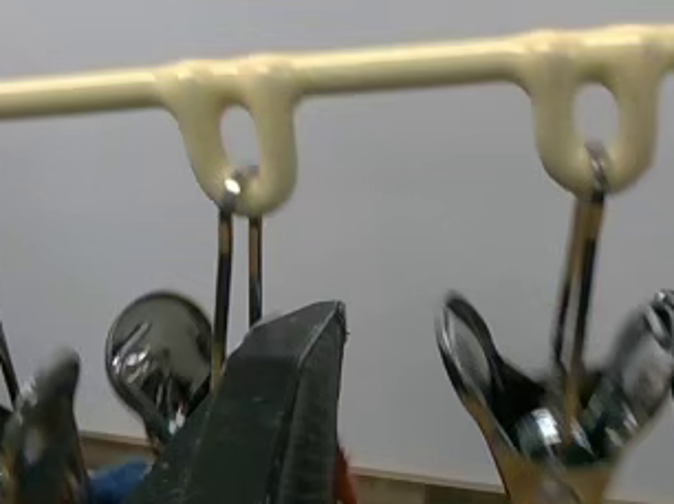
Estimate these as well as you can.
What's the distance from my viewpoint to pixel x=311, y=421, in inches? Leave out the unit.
3.2
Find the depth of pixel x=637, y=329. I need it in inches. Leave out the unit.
3.9
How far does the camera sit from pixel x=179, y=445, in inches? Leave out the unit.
2.9
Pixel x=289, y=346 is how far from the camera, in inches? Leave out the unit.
3.4
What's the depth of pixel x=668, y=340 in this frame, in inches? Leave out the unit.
3.7
